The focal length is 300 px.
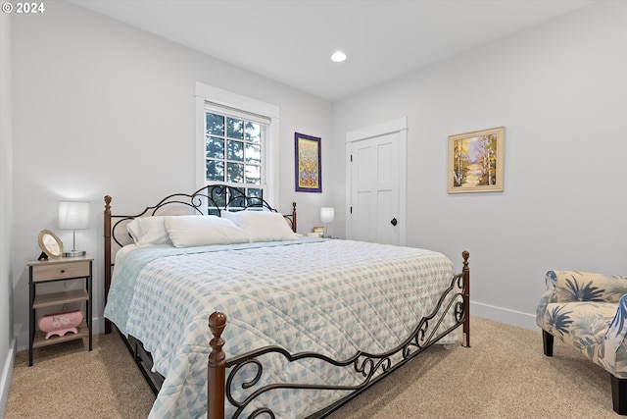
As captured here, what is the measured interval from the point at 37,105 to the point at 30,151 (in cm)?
38

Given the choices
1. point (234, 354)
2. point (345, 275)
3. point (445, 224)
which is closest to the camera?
point (234, 354)

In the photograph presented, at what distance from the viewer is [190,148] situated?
327 centimetres

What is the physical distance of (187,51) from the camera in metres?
3.26

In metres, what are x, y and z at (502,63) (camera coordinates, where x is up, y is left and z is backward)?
(1.47, -1.90, -3.06)

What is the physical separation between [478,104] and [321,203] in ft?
7.88

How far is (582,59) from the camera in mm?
2600

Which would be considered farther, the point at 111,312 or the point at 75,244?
the point at 75,244

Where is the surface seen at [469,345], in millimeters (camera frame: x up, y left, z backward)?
(-1080, -1240, -2404)

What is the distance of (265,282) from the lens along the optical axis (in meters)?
1.35

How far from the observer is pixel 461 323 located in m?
2.35

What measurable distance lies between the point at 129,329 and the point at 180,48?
283cm

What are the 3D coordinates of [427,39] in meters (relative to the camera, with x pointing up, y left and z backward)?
(1.72, -1.16, -3.08)

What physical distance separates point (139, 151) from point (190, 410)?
8.49 ft

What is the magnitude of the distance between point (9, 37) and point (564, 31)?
445 cm

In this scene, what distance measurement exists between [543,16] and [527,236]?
200cm

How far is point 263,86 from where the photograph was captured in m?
3.90

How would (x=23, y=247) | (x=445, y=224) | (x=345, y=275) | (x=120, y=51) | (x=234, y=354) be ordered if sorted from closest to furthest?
1. (x=234, y=354)
2. (x=345, y=275)
3. (x=23, y=247)
4. (x=120, y=51)
5. (x=445, y=224)

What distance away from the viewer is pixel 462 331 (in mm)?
2580

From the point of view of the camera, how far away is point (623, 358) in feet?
5.04

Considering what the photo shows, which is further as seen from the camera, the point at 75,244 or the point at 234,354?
the point at 75,244

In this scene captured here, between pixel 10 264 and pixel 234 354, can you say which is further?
pixel 10 264

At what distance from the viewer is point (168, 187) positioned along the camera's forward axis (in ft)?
10.2
